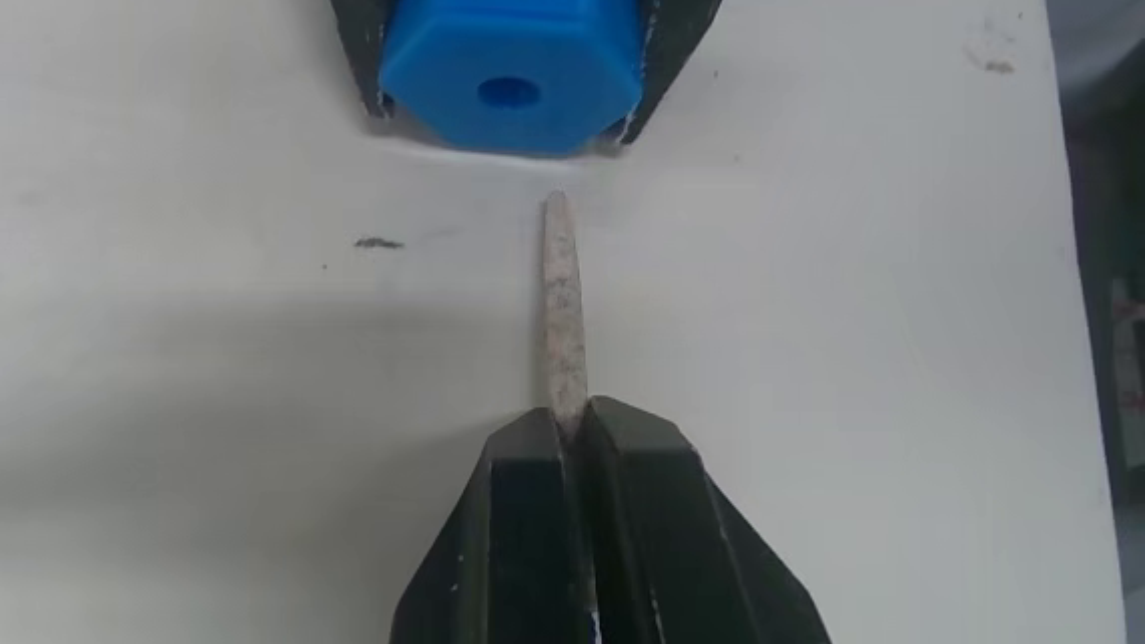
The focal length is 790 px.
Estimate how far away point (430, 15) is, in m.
0.08
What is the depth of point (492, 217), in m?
0.11
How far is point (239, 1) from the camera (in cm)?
11.2
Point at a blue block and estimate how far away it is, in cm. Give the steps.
Pixel: (514, 37)
Edge pixels: (396, 16), (638, 16)
Apparent size = 638 - 396 = 242 px
Actual size ≈ 2.8 cm
Distance from the camera = focal length · actual size / apparent size = 790 · 2.8 / 242 = 9.1 cm
